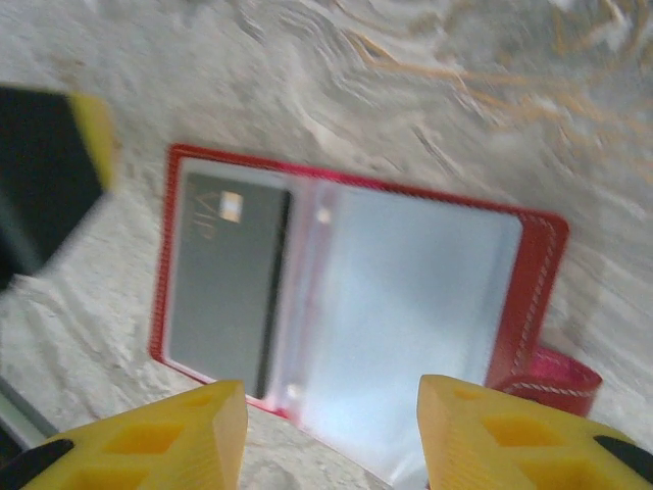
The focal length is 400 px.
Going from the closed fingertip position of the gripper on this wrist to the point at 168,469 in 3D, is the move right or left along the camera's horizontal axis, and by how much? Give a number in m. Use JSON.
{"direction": "left", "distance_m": 0.024}

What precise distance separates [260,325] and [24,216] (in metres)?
0.085

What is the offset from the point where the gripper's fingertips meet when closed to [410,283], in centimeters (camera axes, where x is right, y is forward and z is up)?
(2.8, 4.6, 2.2)

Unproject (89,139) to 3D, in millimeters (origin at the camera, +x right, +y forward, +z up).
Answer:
(-79, 131, 35)

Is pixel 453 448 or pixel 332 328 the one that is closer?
pixel 453 448

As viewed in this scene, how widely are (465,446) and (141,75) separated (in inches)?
7.77

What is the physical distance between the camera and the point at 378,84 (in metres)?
0.137

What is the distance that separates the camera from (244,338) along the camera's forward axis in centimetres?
16.2

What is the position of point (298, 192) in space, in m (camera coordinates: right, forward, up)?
(-0.011, 0.153, 0.020)

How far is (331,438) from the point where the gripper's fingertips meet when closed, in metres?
0.075

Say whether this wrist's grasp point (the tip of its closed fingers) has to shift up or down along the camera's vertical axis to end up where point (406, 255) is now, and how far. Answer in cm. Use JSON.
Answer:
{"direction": "up", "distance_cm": 3.2}

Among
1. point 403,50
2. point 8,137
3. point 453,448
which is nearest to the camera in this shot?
point 453,448

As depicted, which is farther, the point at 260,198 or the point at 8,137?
the point at 260,198

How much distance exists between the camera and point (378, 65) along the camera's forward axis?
136 mm

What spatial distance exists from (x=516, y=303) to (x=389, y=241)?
4.6cm

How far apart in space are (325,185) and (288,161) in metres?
0.019

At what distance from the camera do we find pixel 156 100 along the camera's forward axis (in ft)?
0.597

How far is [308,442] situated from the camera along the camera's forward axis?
0.168m

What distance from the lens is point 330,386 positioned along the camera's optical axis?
0.154m

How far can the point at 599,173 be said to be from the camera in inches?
4.43

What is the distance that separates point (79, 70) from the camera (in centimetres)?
20.2

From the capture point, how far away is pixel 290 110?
15.3 centimetres

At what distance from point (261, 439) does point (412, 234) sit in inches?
4.58

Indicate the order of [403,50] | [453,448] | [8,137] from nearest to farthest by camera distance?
1. [453,448]
2. [8,137]
3. [403,50]

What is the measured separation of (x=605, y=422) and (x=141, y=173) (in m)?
0.208

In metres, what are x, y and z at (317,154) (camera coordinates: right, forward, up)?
(-0.004, 0.150, 0.034)
